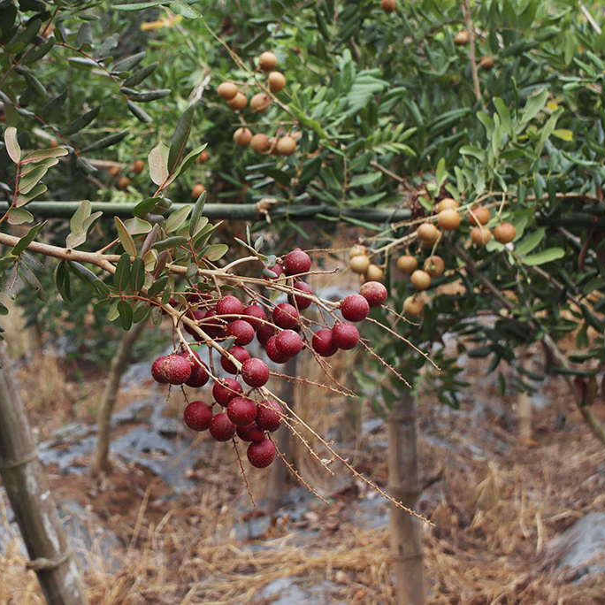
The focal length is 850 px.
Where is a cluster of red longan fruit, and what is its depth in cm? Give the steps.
Pixel: (254, 371)
Endpoints: (185, 420), (376, 282)
Apparent span = √((376 − 185)² + (420 − 282)²) = 236 px
Physical span ≈ 20.5 cm
Depth = focal length × physical span / apparent span = 850 × 20.5 / 236 = 73.8 cm
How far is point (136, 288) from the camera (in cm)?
72.2
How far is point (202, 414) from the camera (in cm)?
74.9
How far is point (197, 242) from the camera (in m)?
0.75
